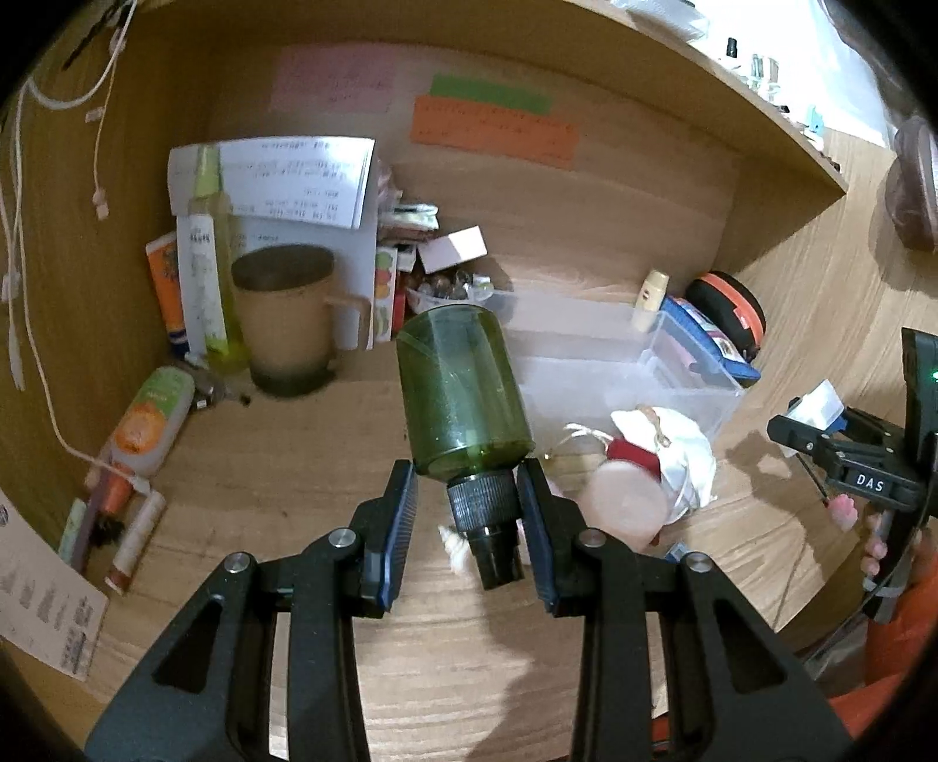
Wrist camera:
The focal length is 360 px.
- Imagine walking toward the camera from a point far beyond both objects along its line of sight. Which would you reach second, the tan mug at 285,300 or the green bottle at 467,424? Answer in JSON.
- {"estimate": "the green bottle"}
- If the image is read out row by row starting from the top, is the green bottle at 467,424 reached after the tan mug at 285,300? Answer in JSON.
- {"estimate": "yes"}
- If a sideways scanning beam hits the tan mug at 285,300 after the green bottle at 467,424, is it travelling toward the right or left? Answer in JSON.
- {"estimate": "left"}
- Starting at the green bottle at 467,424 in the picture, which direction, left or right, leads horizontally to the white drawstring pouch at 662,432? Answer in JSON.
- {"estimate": "right"}
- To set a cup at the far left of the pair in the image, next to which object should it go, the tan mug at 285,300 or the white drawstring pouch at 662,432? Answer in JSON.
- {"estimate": "the tan mug"}
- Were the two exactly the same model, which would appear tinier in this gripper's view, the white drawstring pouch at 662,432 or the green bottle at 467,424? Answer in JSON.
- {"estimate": "the white drawstring pouch"}
